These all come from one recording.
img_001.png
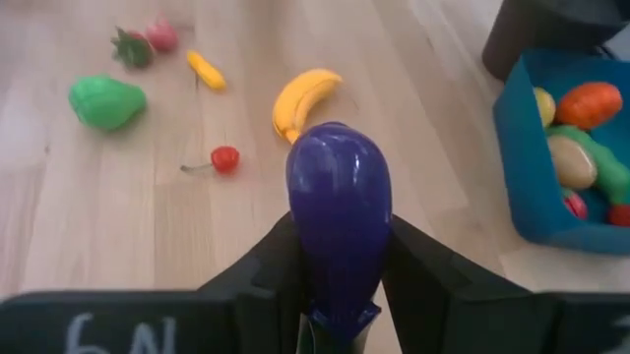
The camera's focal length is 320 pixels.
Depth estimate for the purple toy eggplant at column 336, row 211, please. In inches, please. 3.1 inches
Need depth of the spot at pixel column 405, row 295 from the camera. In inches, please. 3.3 inches
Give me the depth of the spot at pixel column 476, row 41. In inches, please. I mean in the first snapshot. 16.4 inches
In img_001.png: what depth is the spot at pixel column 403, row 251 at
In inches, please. 3.2 inches
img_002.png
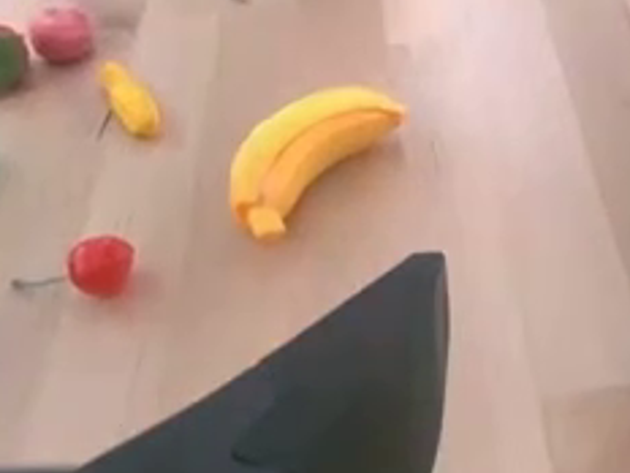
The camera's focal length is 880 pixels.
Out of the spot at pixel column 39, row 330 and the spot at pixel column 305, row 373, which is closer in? The spot at pixel column 305, row 373
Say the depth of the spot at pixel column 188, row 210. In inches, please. 17.0 inches
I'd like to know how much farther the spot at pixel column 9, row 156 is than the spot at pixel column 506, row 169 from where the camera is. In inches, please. 2.6 inches
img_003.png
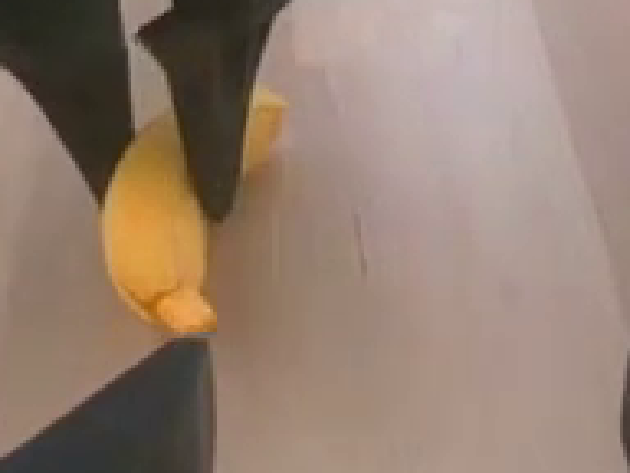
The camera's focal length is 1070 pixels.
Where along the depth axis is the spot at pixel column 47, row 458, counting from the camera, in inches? 3.0 inches
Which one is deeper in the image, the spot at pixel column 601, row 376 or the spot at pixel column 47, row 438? The spot at pixel column 601, row 376
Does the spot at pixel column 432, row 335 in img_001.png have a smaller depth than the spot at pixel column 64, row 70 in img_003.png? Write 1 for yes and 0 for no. 1
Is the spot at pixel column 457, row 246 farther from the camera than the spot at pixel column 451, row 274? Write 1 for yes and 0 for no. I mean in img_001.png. 1
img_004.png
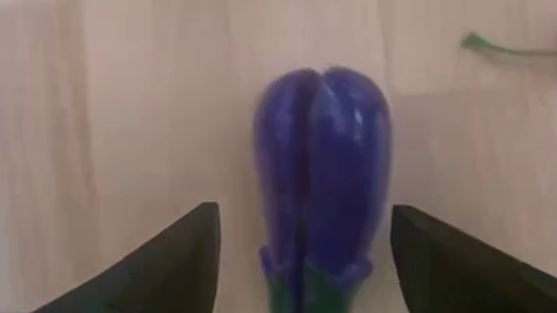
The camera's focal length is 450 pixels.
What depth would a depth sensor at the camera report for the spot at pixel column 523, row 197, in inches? 5.3 inches
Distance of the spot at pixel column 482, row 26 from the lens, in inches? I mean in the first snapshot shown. 17.1 inches
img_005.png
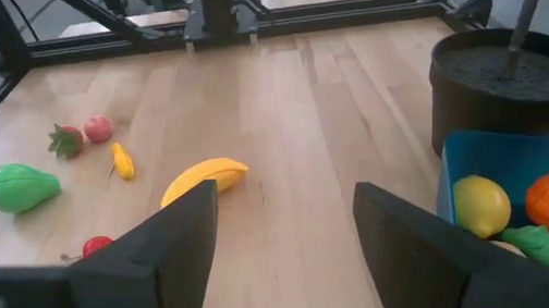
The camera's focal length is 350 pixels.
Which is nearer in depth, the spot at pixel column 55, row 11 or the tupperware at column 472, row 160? The tupperware at column 472, row 160
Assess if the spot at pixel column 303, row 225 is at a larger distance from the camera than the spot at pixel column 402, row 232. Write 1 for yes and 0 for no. 1
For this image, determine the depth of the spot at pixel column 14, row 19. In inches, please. 21.8 inches
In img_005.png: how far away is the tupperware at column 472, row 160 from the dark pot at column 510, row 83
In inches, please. 2.8 inches
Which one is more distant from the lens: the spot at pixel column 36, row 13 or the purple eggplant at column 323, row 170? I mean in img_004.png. The spot at pixel column 36, row 13
